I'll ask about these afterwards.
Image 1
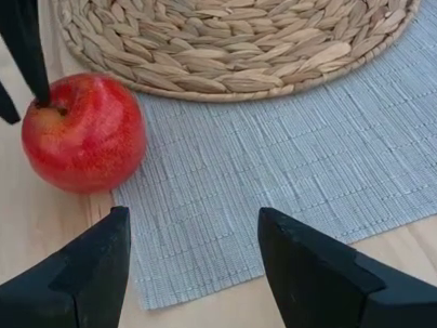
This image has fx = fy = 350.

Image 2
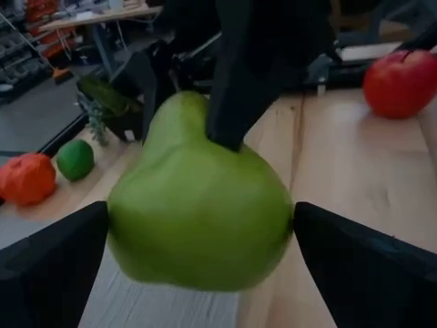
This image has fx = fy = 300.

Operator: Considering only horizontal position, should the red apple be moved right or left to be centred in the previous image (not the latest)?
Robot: right
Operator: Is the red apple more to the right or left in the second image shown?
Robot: right
